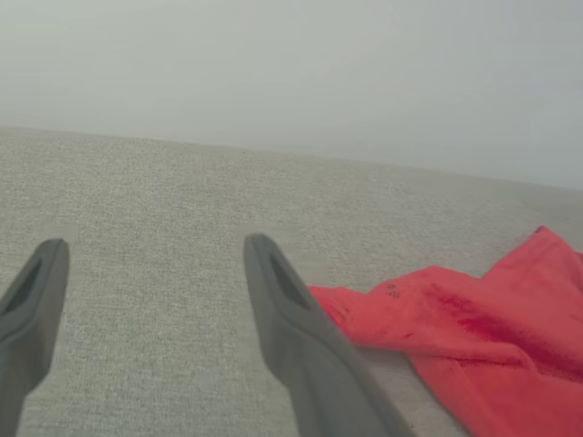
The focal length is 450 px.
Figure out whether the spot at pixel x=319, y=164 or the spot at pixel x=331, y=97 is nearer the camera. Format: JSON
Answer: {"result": "spot at pixel x=319, y=164"}
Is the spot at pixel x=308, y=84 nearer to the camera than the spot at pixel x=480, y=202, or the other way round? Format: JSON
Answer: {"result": "spot at pixel x=480, y=202"}
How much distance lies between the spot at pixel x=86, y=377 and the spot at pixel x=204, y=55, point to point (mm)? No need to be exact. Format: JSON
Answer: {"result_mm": 449}
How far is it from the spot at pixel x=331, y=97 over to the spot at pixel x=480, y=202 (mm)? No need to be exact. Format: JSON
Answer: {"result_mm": 254}
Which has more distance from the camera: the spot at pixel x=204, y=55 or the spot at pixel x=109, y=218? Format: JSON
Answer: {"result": "spot at pixel x=204, y=55"}
